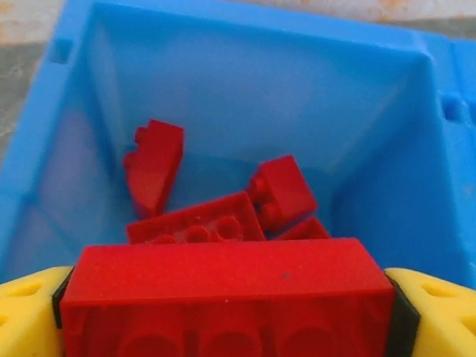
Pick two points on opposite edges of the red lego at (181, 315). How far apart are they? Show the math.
Physical size ~ 6.0 cm
Opposite edges: (61, 315), (390, 315)
Apparent size = 390 - 61 = 329 px
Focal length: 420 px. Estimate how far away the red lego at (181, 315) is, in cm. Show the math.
Depth = focal length * physical size / apparent size = 420 * 6.0 / 329 = 7.7 cm
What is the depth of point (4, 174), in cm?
12.1
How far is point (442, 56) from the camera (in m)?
0.165
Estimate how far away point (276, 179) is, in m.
0.216
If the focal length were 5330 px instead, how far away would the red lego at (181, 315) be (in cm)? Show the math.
Depth = focal length * physical size / apparent size = 5330 * 6.0 / 329 = 97.2 cm
